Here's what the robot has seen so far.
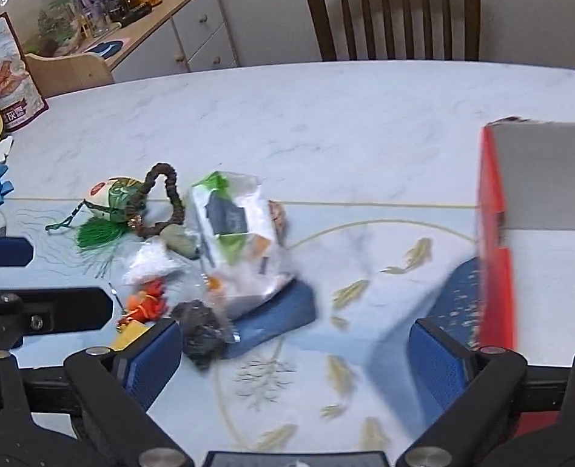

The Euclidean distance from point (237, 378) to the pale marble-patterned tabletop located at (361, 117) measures 34.3 centimetres.
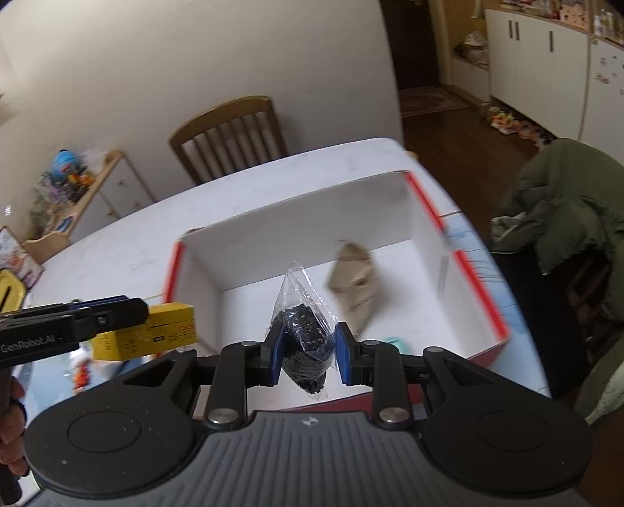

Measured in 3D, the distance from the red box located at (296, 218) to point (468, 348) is 22.5 centimetres.
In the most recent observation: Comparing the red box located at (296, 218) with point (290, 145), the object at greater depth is point (290, 145).
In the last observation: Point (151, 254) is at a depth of 51.1 centimetres.
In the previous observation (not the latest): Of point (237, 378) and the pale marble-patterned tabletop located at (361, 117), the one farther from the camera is the pale marble-patterned tabletop located at (361, 117).
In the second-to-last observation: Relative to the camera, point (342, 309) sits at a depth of 35.1 centimetres.
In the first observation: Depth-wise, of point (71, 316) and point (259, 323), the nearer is point (71, 316).
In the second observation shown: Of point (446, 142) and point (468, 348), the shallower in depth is point (468, 348).
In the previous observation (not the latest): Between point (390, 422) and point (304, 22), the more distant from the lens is point (304, 22).
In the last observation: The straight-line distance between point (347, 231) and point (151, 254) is 39.0 centimetres.
